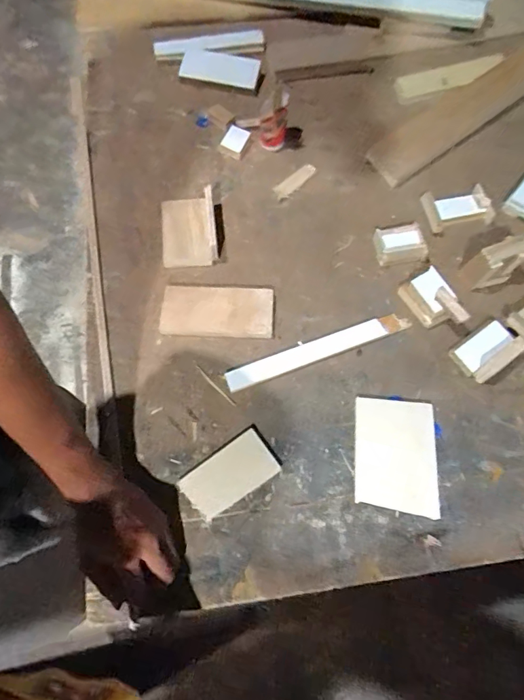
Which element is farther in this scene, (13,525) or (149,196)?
(149,196)

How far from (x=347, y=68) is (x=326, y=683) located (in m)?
1.365

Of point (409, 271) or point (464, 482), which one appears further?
point (409, 271)

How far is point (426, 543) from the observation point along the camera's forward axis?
52.6cm

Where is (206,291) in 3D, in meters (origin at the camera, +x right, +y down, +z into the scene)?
(-0.079, -0.082, 0.643)

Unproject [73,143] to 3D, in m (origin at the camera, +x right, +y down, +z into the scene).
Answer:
(-0.732, -0.803, 1.757)

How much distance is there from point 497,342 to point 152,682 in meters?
1.157

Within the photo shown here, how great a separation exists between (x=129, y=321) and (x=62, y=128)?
1539 millimetres

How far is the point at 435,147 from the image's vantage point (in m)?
0.735

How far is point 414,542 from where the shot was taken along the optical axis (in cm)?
52.7

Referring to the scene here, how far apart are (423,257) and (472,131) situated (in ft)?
0.859

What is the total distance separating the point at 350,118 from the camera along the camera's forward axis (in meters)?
0.783

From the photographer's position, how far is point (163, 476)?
55.4 centimetres

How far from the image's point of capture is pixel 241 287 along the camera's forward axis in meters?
0.654

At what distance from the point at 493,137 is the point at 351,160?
0.786 ft

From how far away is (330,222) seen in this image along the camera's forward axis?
0.688 meters

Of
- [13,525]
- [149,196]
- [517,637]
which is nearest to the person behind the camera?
[13,525]

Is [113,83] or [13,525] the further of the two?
[113,83]

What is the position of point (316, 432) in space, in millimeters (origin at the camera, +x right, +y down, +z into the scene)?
(70, 106, 581)

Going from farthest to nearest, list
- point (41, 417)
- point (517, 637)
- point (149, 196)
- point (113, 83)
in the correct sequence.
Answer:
point (517, 637), point (113, 83), point (149, 196), point (41, 417)

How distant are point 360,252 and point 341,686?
1.072 metres

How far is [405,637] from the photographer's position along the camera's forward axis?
119.3cm

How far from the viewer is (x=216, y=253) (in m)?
0.664
